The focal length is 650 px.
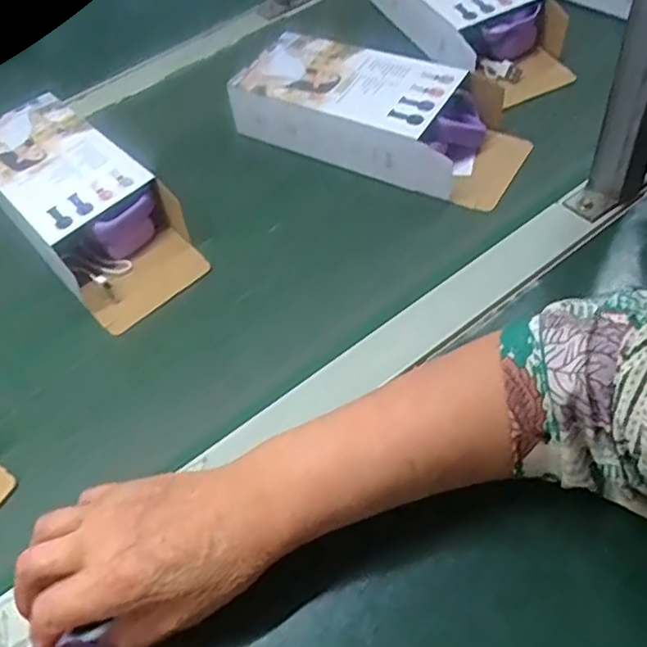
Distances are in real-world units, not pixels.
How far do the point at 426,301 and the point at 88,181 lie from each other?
0.275 meters

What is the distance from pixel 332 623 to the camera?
35.0cm

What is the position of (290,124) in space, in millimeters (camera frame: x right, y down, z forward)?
(-28, -168, 545)

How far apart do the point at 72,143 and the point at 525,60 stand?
1.345 feet

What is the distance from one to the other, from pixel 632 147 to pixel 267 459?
32.3cm

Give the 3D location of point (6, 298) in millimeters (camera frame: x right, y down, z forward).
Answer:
(-241, -19, 490)

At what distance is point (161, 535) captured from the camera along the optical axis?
315 millimetres

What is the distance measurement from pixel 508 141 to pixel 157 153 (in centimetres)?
30.7

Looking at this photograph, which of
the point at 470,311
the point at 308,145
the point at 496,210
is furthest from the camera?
the point at 308,145

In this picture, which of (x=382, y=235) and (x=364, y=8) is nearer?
(x=382, y=235)

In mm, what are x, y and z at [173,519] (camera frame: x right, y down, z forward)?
(-75, 98, 321)

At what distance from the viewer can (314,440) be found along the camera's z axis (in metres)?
0.338

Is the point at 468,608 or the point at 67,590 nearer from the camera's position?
the point at 67,590

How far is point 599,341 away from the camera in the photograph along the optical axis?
0.319 metres

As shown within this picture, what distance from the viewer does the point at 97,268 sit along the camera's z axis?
51.2cm

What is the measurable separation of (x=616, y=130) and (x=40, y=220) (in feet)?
1.366

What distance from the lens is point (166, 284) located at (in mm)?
500

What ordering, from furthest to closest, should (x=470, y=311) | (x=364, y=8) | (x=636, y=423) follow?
1. (x=364, y=8)
2. (x=470, y=311)
3. (x=636, y=423)

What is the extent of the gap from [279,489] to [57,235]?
27.3cm

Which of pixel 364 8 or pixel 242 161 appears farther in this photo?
pixel 364 8

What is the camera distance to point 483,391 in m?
0.325

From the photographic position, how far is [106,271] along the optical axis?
51.1 cm

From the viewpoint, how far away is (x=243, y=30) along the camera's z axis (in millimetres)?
663
